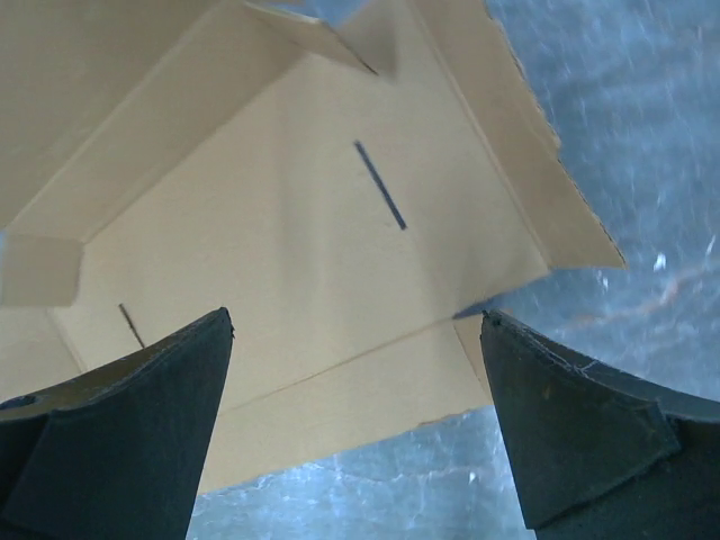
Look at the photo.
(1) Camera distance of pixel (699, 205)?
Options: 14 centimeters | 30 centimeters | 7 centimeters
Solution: 30 centimeters
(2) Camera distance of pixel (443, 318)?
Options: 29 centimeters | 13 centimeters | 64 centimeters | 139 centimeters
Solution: 29 centimeters
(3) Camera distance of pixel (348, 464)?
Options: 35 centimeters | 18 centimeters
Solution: 35 centimeters
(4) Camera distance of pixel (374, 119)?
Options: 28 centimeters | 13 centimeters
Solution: 28 centimeters
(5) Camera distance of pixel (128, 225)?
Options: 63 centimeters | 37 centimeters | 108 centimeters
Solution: 37 centimeters
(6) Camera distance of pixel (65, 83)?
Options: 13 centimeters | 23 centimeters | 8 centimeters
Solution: 23 centimeters
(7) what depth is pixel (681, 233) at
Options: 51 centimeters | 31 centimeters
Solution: 31 centimeters
